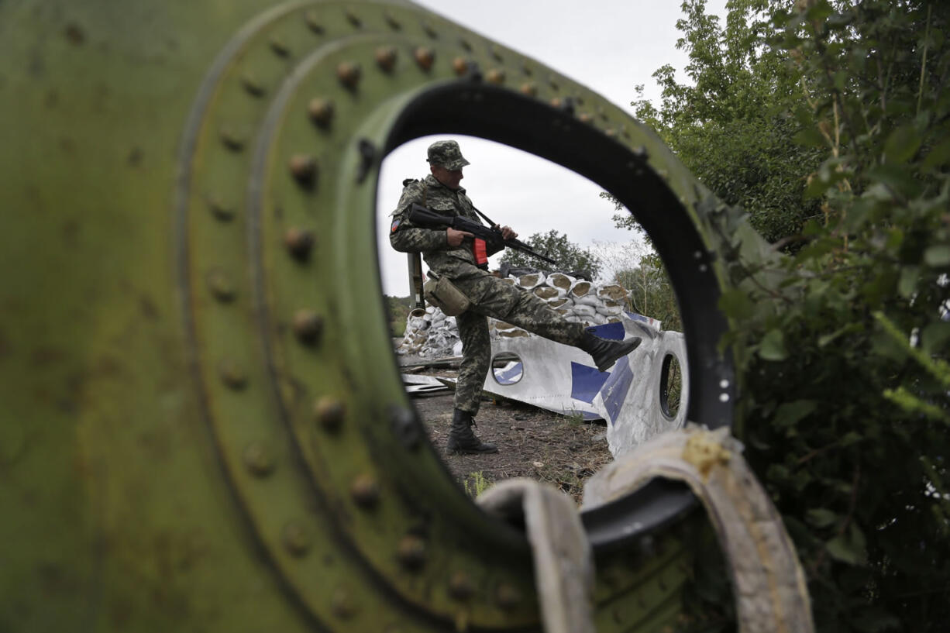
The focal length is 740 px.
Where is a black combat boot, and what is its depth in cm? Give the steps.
Location: (606, 349)
Endpoints: (578, 346), (638, 346)
Size in pixels = 638 − 578 = 60 px
True size ≈ 32.4 cm
Depth = focal length × true size ÷ size in pixels = 740 × 32.4 ÷ 60 = 399.6 cm
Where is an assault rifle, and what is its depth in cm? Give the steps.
Location: (471, 227)
Endpoints: (411, 210), (557, 263)
Size in pixels = √((557 − 411)² + (263 − 210)²) = 155 px
True size ≈ 88.9 cm
Depth = focal length × true size ÷ size in pixels = 740 × 88.9 ÷ 155 = 424.4 cm
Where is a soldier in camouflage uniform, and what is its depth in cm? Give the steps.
Location: (478, 289)
Endpoints: (429, 146), (495, 452)
Size in pixels = √((495 − 429)² + (452 − 146)²) = 313 px
True size ≈ 169.8 cm
Depth = focal length × true size ÷ size in pixels = 740 × 169.8 ÷ 313 = 401.4 cm
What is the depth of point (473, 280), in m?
3.984
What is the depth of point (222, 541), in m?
1.239
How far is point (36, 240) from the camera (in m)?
1.233
